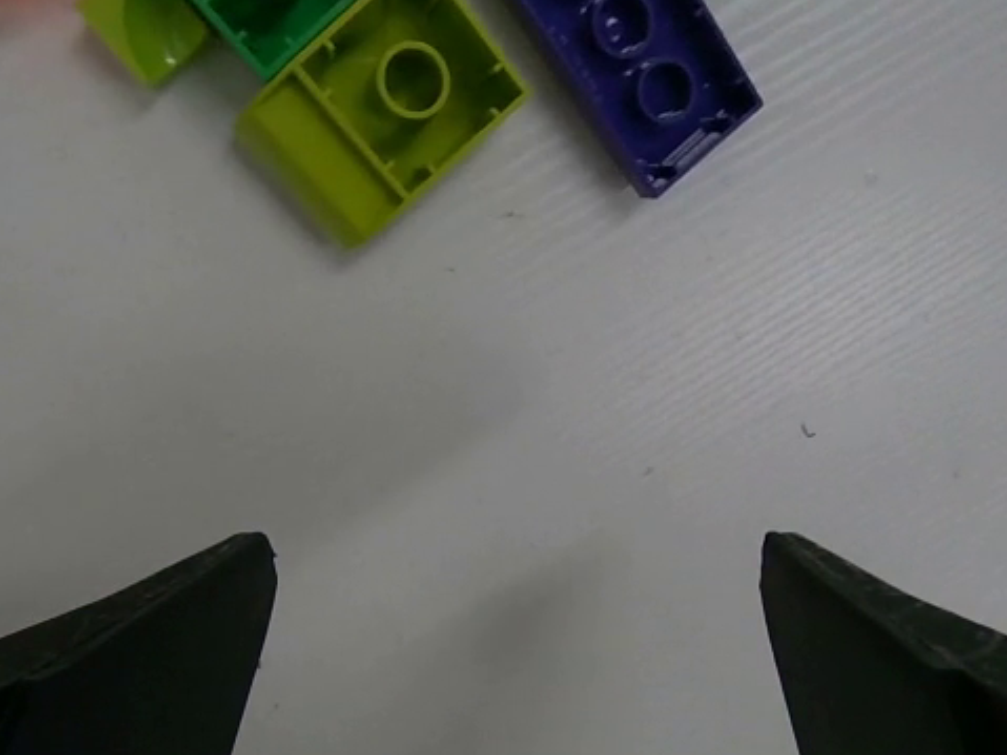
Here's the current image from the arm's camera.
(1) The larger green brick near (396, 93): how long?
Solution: Roughly 4.9 cm.
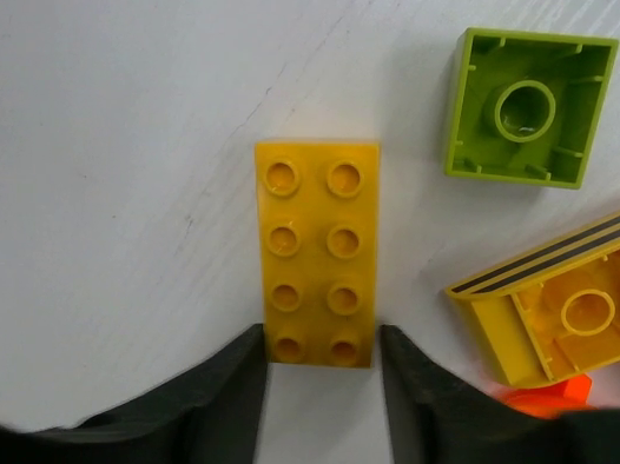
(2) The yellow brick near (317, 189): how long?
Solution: Roughly 6.3 cm.
